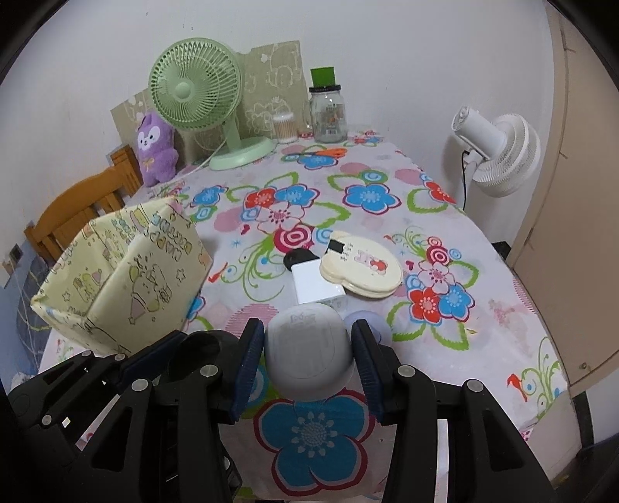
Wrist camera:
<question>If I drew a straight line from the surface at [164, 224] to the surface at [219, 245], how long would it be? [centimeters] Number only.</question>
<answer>10.8</answer>
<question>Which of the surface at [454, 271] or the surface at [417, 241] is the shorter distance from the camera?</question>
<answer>surface at [454, 271]</answer>
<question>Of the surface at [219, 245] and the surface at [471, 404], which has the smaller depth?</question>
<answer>surface at [471, 404]</answer>
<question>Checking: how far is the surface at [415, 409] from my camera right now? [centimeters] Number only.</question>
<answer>5.6</answer>
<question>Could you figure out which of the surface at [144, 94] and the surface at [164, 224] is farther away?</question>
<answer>surface at [144, 94]</answer>
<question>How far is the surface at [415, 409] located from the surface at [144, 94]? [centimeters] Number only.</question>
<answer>82.8</answer>
